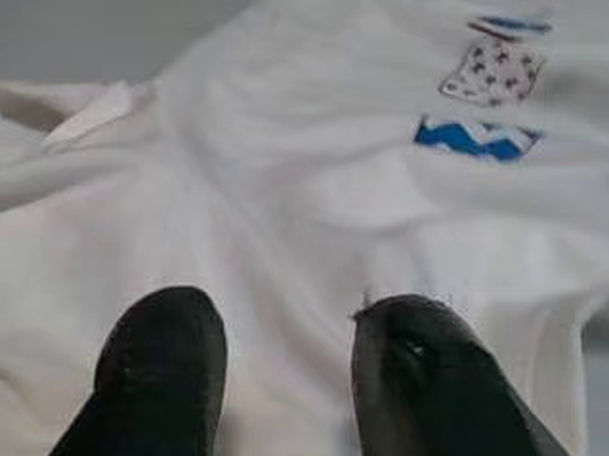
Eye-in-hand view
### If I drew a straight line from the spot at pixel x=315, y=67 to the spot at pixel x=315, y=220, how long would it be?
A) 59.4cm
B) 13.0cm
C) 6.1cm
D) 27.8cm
B

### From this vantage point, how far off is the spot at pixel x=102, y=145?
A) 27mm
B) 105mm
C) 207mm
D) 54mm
C

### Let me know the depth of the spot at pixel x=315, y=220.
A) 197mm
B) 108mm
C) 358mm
A

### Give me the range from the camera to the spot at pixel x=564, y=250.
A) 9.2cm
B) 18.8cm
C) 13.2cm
B

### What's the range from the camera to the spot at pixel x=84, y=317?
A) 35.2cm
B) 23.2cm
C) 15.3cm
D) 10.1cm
C

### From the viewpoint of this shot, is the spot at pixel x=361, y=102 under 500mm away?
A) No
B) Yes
B

